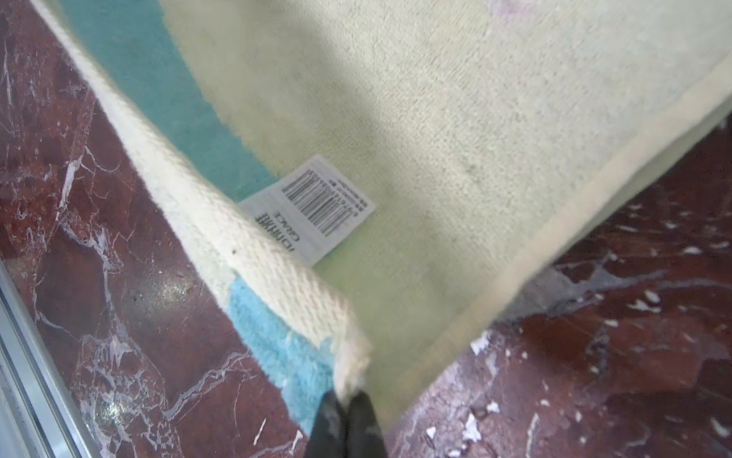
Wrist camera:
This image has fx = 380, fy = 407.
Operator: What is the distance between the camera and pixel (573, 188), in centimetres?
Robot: Around 11.8 cm.
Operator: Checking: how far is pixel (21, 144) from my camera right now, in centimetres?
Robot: I'd say 29.1 cm.
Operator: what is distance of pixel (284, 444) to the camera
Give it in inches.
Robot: Around 7.4 in.
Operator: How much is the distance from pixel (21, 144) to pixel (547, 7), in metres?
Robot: Close to 0.381 m.
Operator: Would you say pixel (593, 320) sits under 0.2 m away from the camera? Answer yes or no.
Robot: Yes.
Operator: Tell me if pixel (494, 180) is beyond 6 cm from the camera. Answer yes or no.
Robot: Yes.
